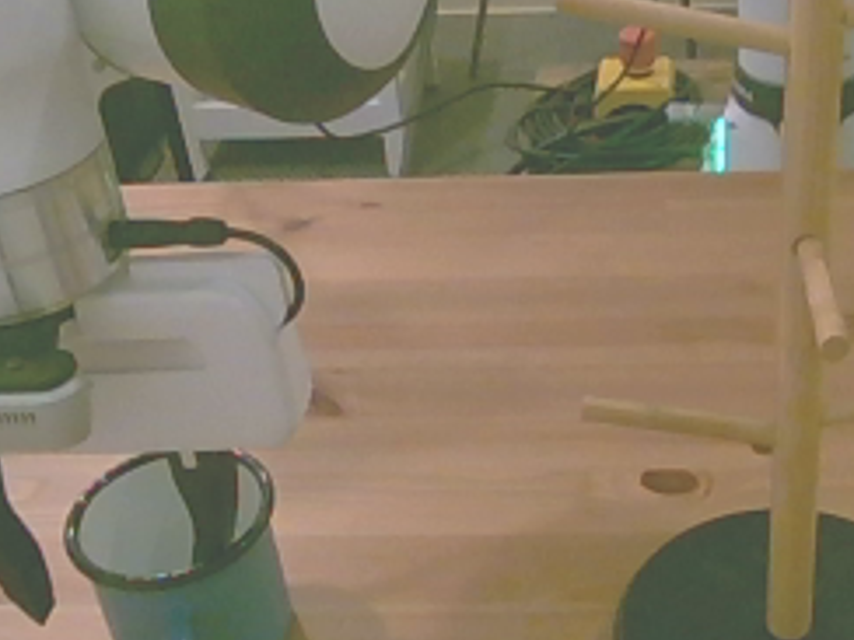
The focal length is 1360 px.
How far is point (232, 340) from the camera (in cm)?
50.8
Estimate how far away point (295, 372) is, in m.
0.533
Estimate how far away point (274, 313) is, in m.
0.519
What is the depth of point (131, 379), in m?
0.520
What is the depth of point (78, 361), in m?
0.520
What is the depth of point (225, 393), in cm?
52.0
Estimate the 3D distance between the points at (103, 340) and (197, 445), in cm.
5.9
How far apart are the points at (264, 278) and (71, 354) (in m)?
0.082
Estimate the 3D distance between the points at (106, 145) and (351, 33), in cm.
11.3
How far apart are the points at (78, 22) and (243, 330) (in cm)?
12.7
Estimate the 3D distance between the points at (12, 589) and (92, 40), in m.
0.249
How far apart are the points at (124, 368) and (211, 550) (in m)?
0.098
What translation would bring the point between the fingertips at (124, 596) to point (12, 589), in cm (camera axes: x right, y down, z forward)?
-4.4, -0.6, -1.4
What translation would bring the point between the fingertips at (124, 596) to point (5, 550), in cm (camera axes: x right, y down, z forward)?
-4.3, -2.5, -2.2
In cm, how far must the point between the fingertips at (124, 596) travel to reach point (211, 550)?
6.3
